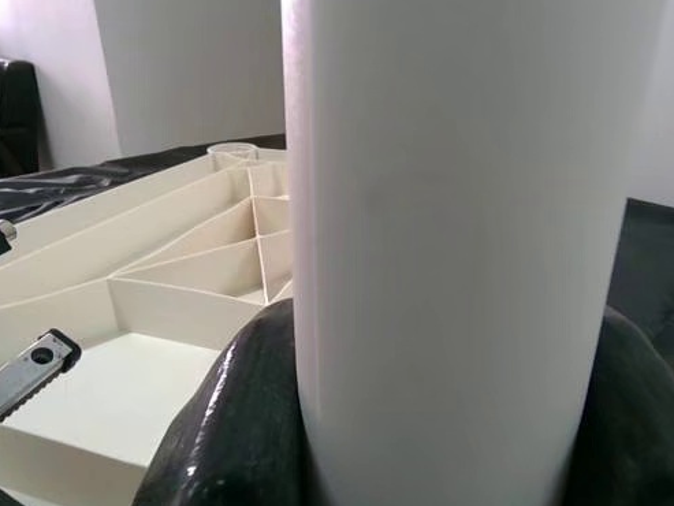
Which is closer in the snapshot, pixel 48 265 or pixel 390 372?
pixel 390 372

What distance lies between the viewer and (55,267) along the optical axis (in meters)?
0.32

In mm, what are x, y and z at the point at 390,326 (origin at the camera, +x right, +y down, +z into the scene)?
(5, 7, 55)

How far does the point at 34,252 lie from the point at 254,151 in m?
0.26

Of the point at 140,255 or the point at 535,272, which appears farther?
the point at 140,255

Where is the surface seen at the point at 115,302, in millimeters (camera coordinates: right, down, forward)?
(-115, 26, 296)

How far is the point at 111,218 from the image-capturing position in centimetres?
39.5

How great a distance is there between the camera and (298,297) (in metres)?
0.06

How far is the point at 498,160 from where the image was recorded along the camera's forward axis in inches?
2.01

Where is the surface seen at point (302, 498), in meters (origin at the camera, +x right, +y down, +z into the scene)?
(-0.004, 0.030, 0.068)

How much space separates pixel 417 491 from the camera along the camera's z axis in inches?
2.28

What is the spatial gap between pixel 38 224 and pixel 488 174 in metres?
0.37

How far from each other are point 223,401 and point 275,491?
11mm

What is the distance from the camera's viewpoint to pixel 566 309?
5.4cm

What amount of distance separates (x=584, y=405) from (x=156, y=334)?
10.46 inches

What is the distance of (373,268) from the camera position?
0.179 feet

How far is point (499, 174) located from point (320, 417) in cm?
3.2

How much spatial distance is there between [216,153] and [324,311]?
50.0 cm

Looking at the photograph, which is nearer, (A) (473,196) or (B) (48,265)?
(A) (473,196)

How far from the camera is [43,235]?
1.183ft

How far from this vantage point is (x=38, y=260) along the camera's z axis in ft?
1.05
